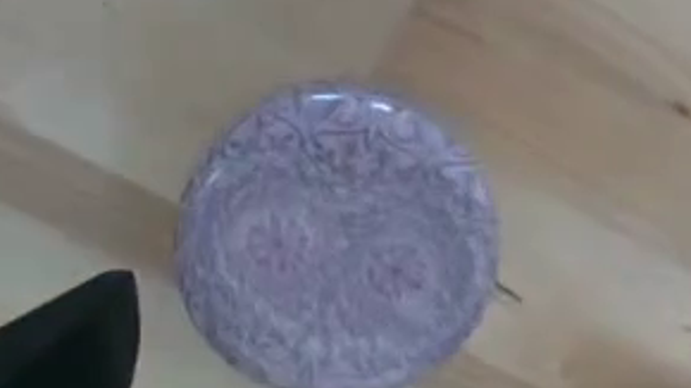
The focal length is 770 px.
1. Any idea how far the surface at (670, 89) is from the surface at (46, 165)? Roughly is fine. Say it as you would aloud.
one hundred forty-eight millimetres
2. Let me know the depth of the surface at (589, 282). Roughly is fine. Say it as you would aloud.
one hundred ninety-one millimetres
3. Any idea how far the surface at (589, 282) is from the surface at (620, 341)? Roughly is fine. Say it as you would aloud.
eighteen millimetres
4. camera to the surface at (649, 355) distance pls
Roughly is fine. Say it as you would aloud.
one hundred ninety-five millimetres
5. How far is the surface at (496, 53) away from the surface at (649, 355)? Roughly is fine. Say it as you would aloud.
eighty-six millimetres
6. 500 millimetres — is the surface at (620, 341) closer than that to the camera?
yep
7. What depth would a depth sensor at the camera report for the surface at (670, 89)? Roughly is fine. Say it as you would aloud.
one hundred seventy-nine millimetres
